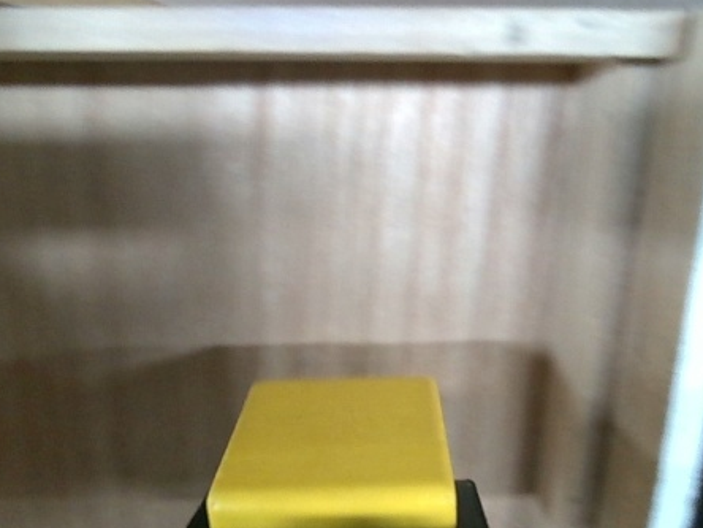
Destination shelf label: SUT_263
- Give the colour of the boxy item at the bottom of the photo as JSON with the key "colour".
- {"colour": "yellow"}
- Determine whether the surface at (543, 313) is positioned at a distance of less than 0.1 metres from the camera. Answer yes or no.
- no
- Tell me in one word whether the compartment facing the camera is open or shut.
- Open
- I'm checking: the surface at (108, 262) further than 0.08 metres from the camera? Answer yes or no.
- yes
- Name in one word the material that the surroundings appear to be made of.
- Wood
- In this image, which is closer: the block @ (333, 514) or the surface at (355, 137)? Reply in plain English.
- Looking at the block @ (333, 514) and the surface at (355, 137), the camera sits closer to the block @ (333, 514).
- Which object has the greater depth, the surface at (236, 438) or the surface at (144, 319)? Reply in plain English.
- Given the surface at (236, 438) and the surface at (144, 319), the farther one from the lens is the surface at (144, 319).
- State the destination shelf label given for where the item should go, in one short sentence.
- The destination shelf label is SUT_263.
